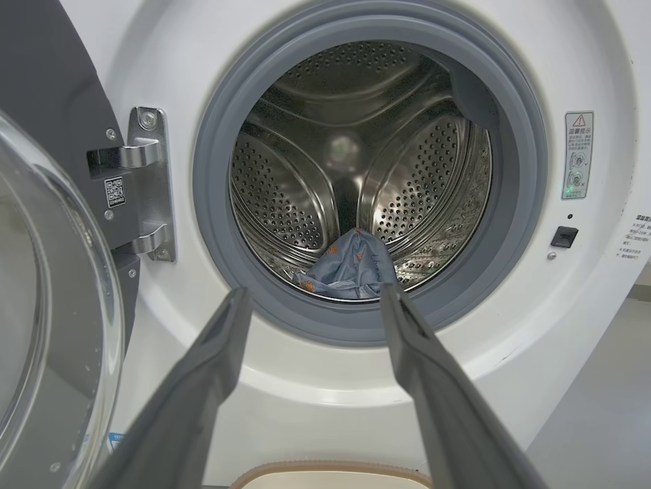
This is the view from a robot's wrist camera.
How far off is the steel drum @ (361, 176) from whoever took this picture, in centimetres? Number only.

63.2

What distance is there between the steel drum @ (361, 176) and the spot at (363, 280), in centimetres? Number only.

22.9

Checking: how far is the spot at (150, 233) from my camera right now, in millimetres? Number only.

297

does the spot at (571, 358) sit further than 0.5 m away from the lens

No.

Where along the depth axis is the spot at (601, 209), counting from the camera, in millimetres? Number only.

314

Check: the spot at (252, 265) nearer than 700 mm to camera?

Yes.

